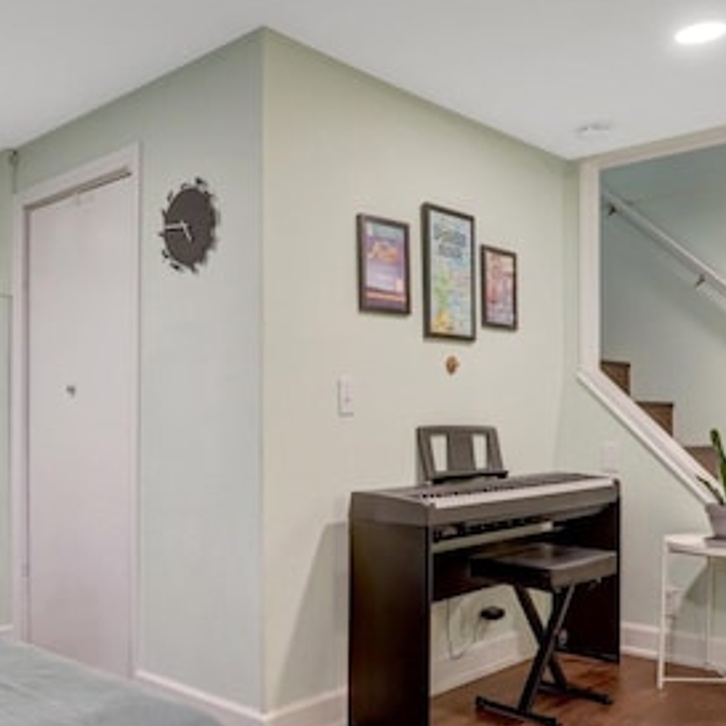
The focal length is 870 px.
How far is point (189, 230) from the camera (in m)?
3.090
